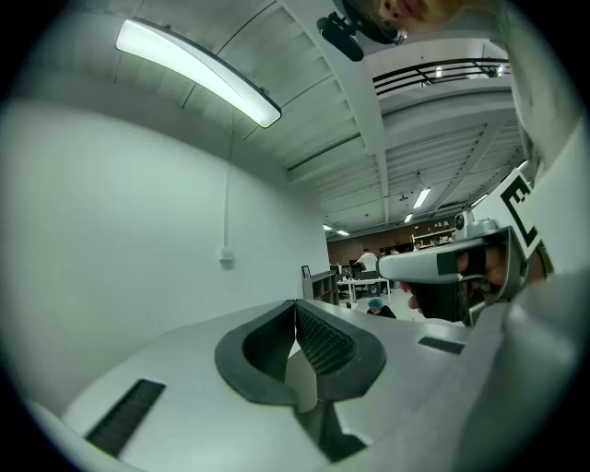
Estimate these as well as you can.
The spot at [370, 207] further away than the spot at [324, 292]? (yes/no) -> yes
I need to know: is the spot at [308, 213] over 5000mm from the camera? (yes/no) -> no
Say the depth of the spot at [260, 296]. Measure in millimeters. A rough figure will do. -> ~1124mm
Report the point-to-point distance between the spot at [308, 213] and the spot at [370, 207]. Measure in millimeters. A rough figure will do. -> ~2388mm
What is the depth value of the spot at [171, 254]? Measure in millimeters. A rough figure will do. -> ~647mm
